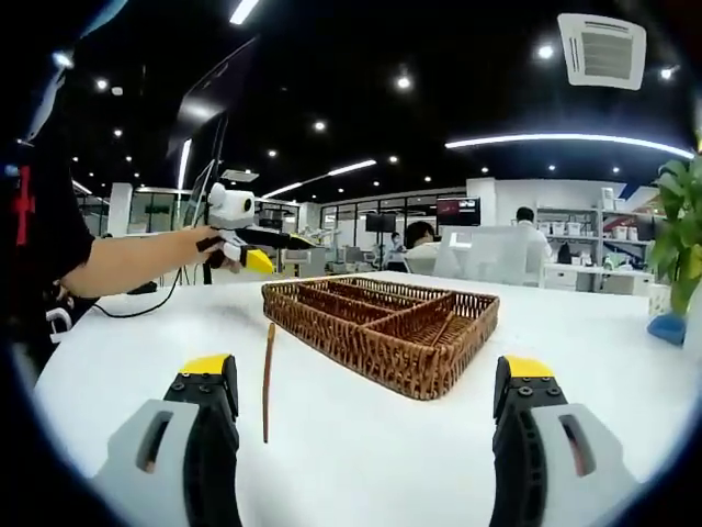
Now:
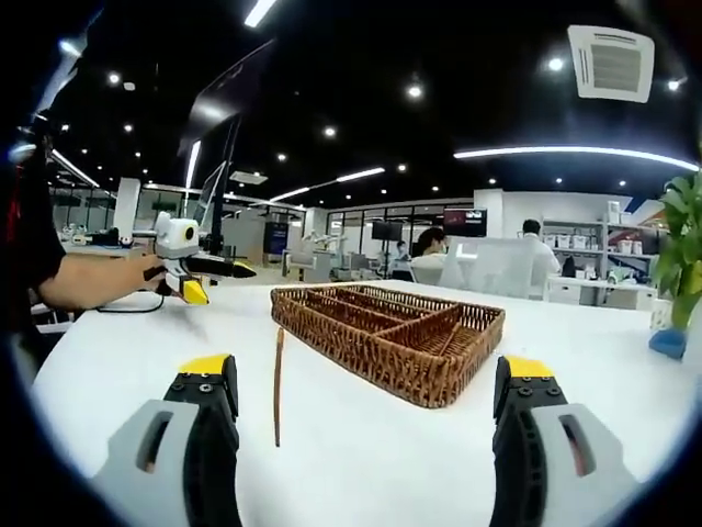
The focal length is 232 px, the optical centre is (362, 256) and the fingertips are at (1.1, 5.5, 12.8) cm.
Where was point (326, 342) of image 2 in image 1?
[316, 335]
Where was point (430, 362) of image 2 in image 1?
[419, 352]
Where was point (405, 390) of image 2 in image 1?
[396, 381]
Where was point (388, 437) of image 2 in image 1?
[379, 431]
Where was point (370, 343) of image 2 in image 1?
[358, 334]
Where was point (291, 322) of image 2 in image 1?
[281, 316]
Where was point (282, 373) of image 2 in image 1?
[272, 369]
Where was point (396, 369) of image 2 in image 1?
[386, 360]
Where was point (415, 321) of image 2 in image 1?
[405, 311]
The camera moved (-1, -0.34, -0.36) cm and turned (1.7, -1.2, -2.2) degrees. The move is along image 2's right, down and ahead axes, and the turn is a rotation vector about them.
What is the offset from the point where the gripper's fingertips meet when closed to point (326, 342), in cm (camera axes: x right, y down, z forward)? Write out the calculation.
In image 1: (316, 335)
Lens distortion: small
Without the rotation = (316, 335) rotated by (-1.7, 1.2, 2.2) degrees = (317, 341)
Shift in x = 317 - 326 = -9 px, too small to triangulate
Depth by eye ~ 27.5 cm
Right of the camera ~ -4.5 cm
Down from the camera ~ 10.8 cm
Offset = (right, down, depth) - fingertips = (-4.5, 10.8, 27.5) - (1.1, 5.5, 12.8) = (-5.6, 5.3, 14.7) cm
Between the fingers? no
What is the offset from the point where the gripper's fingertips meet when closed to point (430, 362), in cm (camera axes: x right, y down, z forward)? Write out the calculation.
In image 1: (419, 352)
Lens distortion: small
Without the rotation = (419, 352) rotated by (-1.7, 1.2, 2.2) degrees = (421, 363)
Shift in x = 421 - 430 = -9 px, too small to triangulate
Depth by eye ~ 17.5 cm
Right of the camera ~ 5.7 cm
Down from the camera ~ 9.0 cm
Offset = (right, down, depth) - fingertips = (5.7, 9.0, 17.5) - (1.1, 5.5, 12.8) = (4.6, 3.5, 4.7) cm
Between the fingers? no
